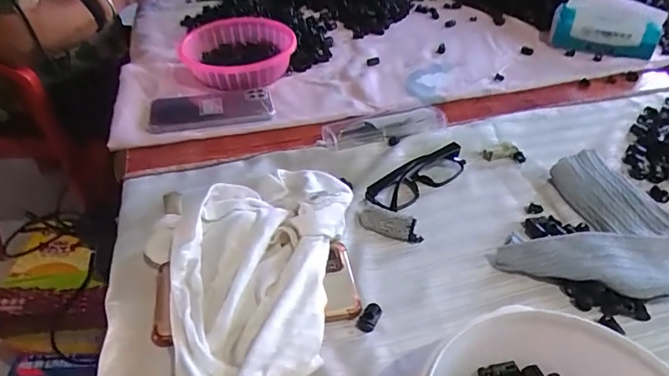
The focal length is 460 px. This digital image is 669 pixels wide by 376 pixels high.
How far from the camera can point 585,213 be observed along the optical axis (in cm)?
46.9

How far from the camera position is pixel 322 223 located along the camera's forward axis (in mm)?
411

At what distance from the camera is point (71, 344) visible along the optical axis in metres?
0.77

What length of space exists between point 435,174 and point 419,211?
6.6cm

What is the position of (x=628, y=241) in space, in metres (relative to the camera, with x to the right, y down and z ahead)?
(0.258, 0.047, 0.407)

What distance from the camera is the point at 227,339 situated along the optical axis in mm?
345

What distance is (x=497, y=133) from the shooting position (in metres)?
0.61

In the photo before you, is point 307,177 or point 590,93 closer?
point 307,177

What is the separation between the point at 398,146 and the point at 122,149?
0.37 m

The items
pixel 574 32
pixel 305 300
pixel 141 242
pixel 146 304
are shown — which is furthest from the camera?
pixel 574 32

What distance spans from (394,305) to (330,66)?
2.050ft

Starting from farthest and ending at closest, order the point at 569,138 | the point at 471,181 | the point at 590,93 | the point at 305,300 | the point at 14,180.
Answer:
the point at 14,180 > the point at 590,93 > the point at 569,138 > the point at 471,181 > the point at 305,300

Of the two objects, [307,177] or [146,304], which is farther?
[307,177]

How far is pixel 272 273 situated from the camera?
383mm

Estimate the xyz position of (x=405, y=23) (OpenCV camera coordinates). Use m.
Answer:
(0.171, -0.397, 1.121)

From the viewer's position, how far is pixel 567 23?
2.592ft

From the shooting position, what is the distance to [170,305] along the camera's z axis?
1.191ft

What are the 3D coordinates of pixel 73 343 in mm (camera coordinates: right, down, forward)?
(-434, 259, 773)

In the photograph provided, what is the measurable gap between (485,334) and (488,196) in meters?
0.23

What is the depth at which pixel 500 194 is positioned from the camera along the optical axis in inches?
20.06

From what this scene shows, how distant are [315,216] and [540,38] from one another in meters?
0.64

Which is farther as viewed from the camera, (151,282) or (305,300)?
(151,282)

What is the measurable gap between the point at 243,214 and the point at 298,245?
74 millimetres
